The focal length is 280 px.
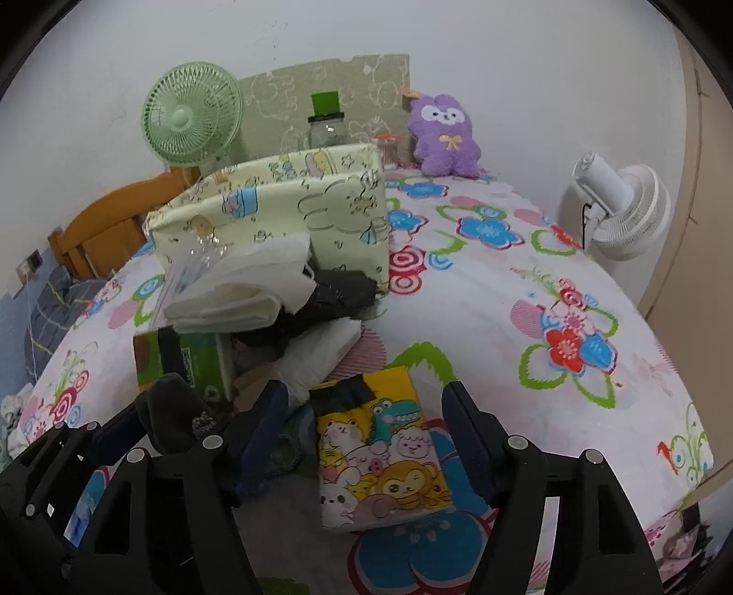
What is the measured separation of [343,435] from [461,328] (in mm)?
113

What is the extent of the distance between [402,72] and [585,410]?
0.684 meters

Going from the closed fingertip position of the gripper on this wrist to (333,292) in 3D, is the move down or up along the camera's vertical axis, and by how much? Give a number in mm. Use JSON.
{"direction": "up", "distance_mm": 50}

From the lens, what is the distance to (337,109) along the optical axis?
1.398ft

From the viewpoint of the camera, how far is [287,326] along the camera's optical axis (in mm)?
176

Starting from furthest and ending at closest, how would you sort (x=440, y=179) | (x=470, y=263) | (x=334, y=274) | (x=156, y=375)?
(x=440, y=179) > (x=470, y=263) > (x=334, y=274) > (x=156, y=375)

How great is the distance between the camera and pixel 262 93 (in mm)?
479

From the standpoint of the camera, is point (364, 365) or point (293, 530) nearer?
point (293, 530)

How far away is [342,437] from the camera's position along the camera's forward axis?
0.115m

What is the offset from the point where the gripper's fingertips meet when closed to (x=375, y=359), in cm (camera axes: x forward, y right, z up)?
(4.6, 0.6, 0.8)

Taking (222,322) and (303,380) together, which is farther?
(303,380)

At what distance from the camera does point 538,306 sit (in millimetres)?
194

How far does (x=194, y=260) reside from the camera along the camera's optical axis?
6.66 inches

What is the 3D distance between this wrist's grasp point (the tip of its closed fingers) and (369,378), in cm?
0.9

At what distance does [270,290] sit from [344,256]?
0.302 feet

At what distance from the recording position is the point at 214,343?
0.471ft

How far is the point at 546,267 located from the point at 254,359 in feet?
0.886

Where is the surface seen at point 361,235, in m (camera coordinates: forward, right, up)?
(0.188, -0.002, 0.053)

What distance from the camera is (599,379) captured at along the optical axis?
0.446 feet

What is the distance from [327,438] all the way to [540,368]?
136 millimetres

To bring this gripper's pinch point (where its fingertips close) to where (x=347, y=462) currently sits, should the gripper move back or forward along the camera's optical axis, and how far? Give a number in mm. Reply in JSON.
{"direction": "back", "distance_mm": 24}

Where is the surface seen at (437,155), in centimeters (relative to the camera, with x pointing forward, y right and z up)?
(46.1, 13.9, 29.9)

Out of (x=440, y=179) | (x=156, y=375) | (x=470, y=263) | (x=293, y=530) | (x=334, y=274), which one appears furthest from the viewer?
(x=440, y=179)

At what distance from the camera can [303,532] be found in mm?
99

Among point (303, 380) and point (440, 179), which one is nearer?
point (303, 380)

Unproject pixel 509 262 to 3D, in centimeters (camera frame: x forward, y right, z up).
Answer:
(24.4, 14.0, 5.0)

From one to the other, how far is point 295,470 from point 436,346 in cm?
11.3
